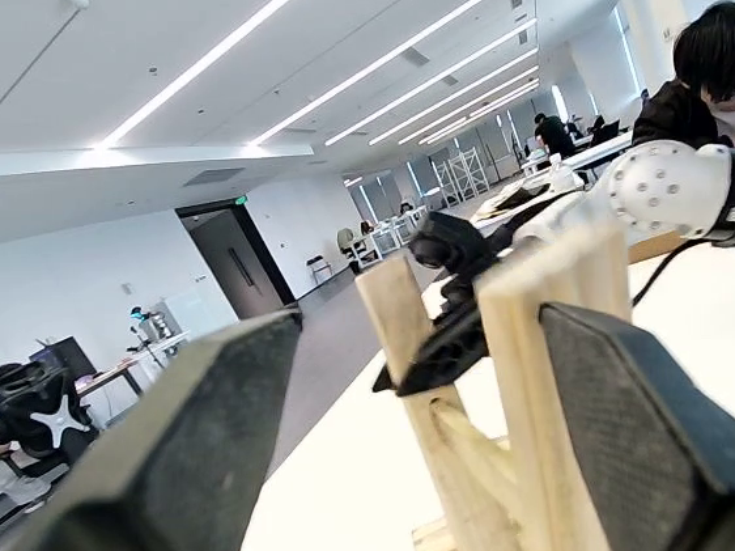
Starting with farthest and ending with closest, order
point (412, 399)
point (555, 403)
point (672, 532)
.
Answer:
1. point (412, 399)
2. point (555, 403)
3. point (672, 532)

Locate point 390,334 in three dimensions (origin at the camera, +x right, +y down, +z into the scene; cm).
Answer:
(1.3, 3.2, 21.4)

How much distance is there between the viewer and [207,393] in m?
0.063

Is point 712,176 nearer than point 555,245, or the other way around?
point 555,245

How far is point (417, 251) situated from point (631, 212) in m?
0.145

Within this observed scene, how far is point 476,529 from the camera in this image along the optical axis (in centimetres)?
23.9

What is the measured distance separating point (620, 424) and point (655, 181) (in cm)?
25.3

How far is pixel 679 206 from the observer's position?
245 millimetres

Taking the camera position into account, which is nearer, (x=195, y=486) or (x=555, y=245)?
(x=195, y=486)

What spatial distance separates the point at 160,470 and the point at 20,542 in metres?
0.016

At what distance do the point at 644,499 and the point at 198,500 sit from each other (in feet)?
0.212

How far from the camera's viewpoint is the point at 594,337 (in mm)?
66

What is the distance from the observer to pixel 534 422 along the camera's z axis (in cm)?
10.5

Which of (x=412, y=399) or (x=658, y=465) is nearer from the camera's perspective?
(x=658, y=465)

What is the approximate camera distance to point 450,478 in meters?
0.233

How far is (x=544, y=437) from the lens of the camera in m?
0.105

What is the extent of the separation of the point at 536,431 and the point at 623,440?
5.4cm

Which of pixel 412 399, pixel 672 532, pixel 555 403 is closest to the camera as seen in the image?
pixel 672 532

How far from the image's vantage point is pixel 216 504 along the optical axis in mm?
63

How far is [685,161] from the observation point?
24.4cm

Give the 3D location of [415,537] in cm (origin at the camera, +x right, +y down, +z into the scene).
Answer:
(3.8, 21.2, 30.5)

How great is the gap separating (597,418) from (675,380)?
16 millimetres

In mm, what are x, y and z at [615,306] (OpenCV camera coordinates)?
(81, 10, 125)
